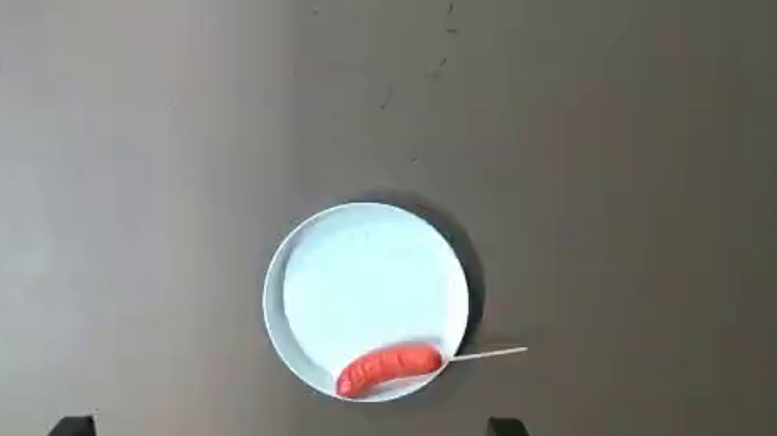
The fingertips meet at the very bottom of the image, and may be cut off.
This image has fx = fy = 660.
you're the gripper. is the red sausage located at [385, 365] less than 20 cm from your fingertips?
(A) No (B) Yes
(A)
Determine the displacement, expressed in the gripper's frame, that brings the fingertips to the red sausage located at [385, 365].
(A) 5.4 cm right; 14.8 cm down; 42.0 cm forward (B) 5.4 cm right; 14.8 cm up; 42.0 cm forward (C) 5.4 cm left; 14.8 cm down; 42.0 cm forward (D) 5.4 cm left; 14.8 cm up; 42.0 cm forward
(A)
